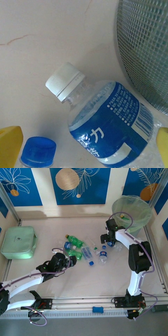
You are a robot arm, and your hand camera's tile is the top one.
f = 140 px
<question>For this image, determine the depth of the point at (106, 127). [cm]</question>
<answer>9.4 cm</answer>
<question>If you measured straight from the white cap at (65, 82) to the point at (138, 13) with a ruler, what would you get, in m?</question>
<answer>0.072 m</answer>
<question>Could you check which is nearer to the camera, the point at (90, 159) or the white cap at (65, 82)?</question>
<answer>the white cap at (65, 82)</answer>
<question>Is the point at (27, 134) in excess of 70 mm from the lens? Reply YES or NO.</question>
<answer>YES</answer>
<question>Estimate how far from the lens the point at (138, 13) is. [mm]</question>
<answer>94 mm</answer>
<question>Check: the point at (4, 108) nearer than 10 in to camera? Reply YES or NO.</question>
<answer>YES</answer>
